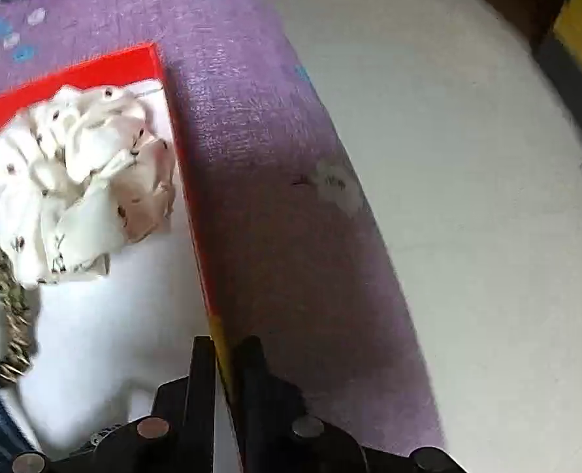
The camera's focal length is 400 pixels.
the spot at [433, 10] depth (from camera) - 144.8 centimeters
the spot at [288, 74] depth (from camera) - 19.8 centimeters
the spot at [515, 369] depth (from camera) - 85.8 centimeters
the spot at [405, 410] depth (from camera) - 13.0 centimeters
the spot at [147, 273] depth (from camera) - 14.3 centimeters
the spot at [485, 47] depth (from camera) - 136.1 centimeters
